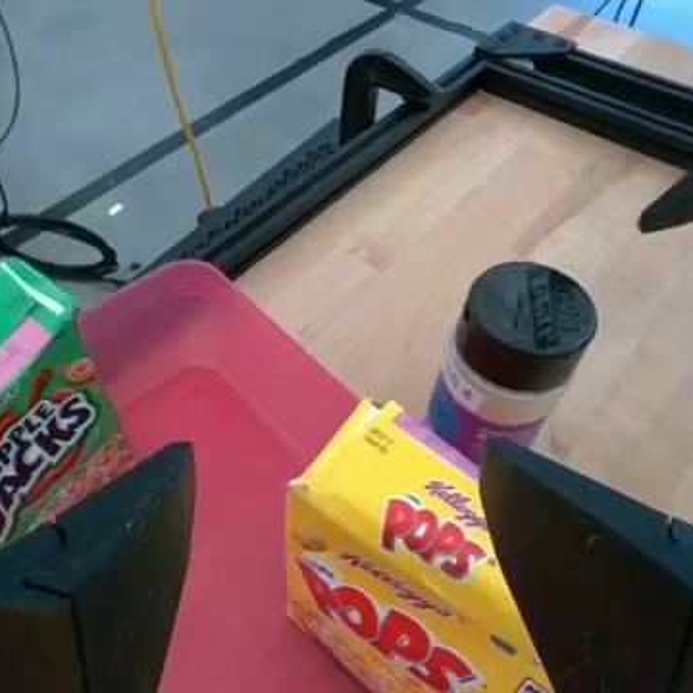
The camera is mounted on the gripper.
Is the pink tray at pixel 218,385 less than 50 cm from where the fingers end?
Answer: Yes.
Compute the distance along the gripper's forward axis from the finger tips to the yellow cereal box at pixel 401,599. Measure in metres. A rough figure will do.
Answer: 0.04 m.
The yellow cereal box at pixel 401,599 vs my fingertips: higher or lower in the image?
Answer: Lower.
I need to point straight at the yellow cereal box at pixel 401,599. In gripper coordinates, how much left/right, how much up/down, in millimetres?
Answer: Right by 24 mm; down by 67 mm.
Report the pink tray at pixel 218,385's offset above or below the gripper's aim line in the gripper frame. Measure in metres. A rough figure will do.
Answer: Down by 0.07 m.
